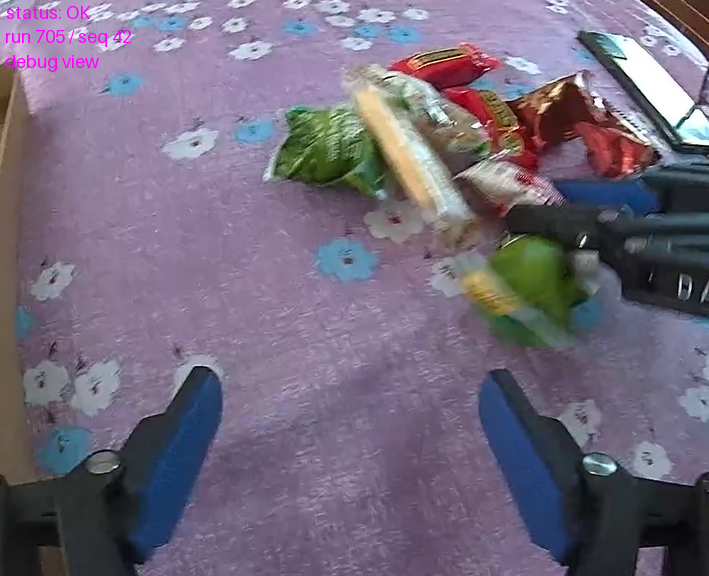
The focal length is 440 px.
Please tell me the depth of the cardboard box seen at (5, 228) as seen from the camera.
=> about 142 mm
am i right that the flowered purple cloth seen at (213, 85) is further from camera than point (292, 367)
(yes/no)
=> yes
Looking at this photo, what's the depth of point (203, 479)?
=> about 126 mm
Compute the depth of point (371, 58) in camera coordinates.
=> about 256 mm
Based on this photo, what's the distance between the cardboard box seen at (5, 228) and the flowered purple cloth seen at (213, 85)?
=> about 145 mm
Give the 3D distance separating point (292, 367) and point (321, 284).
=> about 35 mm
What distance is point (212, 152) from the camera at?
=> about 201 mm
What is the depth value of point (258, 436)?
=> about 136 mm
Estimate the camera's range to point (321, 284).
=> about 168 mm
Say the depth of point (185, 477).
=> about 85 mm
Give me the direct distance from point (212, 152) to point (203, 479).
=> about 149 mm
